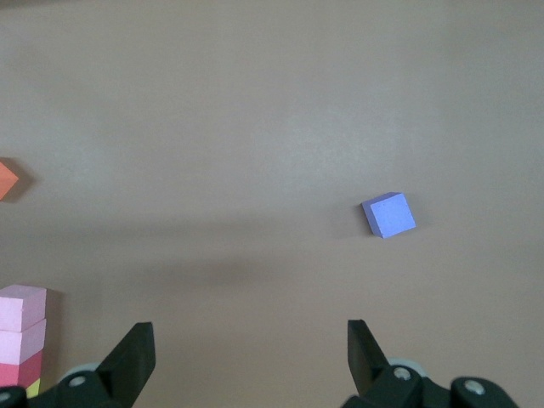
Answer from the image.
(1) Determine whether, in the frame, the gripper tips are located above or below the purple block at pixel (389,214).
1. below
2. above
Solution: 1
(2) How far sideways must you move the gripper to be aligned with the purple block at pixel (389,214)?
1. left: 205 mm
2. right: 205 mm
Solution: 2
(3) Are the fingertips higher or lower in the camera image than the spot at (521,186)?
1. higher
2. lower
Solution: 2
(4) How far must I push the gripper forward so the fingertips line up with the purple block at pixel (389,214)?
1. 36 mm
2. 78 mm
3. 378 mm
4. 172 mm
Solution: 3
